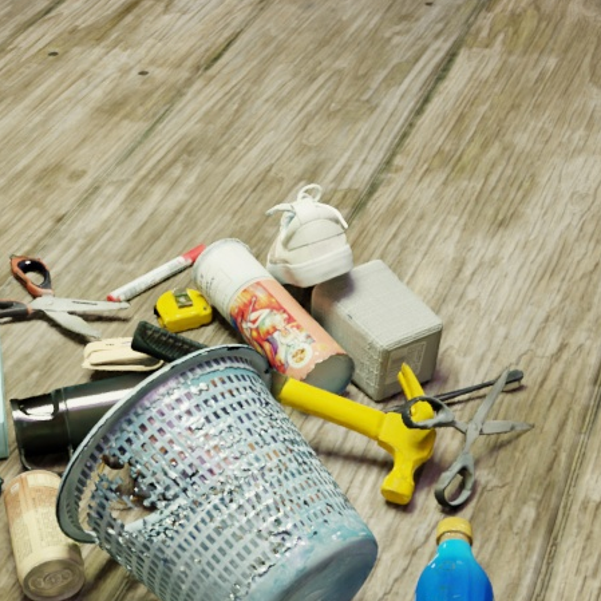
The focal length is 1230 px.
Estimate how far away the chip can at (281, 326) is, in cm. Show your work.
Edge pixels: (205, 247), (343, 394)
Real size across the line of sight ≈ 21.1 cm
Size in pixels = √((343 - 205)² + (394 - 247)²) = 202 px
Depth = focal length · real size / size in pixels = 1230 · 21.1 / 202 = 128.5 cm
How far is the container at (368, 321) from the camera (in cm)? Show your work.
Edge pixels: (358, 265), (428, 382)
Real size across the line of sight ≈ 14.0 cm
Size in pixels = √((428 - 358)² + (382 - 265)²) = 136 px
Depth = focal length · real size / size in pixels = 1230 · 14.0 / 136 = 126.6 cm
